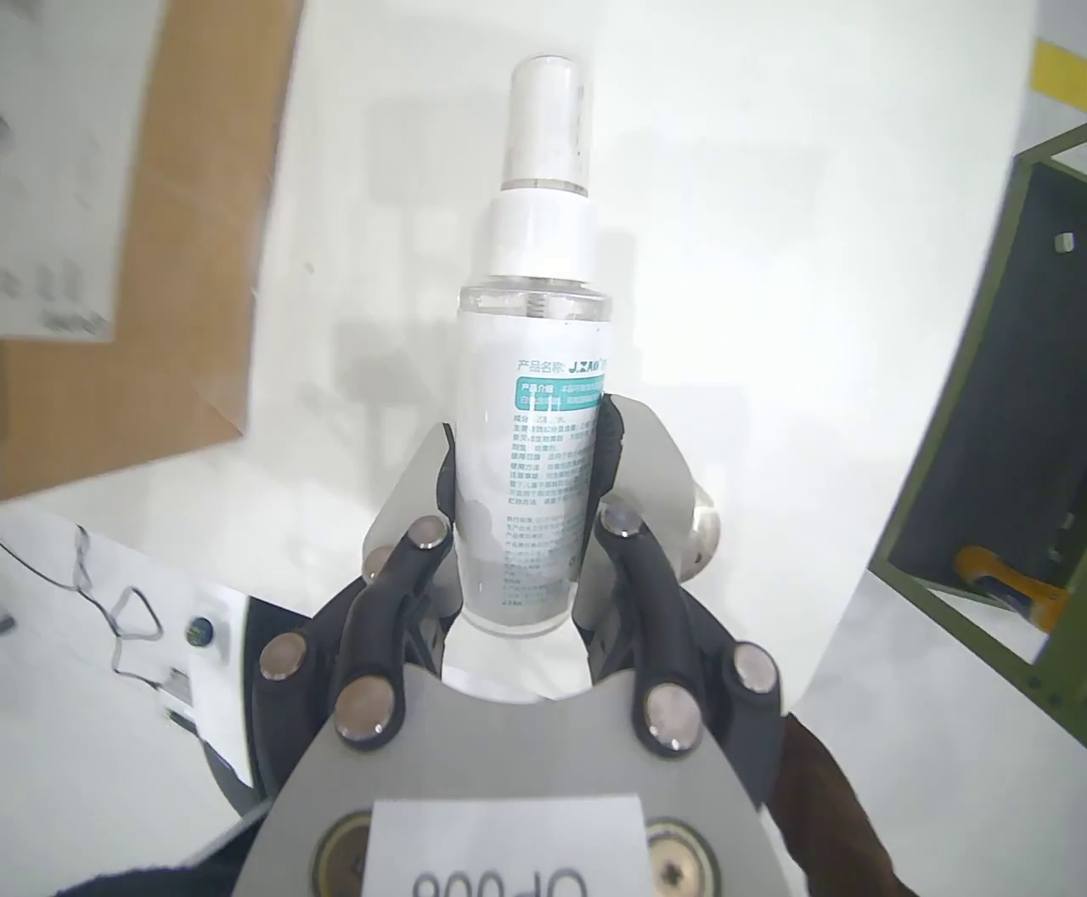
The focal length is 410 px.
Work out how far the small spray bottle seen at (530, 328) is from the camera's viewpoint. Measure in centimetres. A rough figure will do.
The camera is 9 centimetres from the small spray bottle seen at (530, 328).
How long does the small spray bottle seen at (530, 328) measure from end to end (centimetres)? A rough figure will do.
around 15 centimetres
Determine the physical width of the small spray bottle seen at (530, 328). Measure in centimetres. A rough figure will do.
4 centimetres or so.
